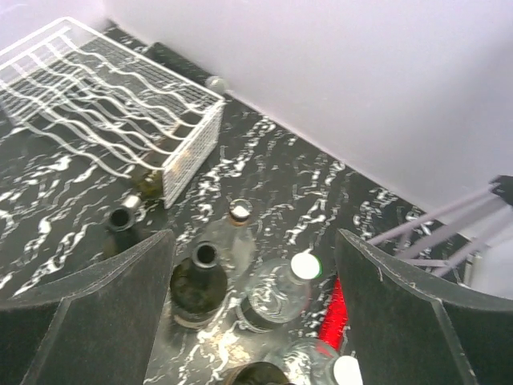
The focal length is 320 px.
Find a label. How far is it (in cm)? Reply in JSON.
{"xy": [257, 324], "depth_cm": 50.4}
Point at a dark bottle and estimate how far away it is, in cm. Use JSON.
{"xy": [198, 284], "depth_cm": 35.7}
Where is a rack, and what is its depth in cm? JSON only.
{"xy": [75, 87], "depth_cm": 73.8}
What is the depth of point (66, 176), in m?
0.62
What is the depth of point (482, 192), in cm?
44.4
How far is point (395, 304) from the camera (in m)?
0.09
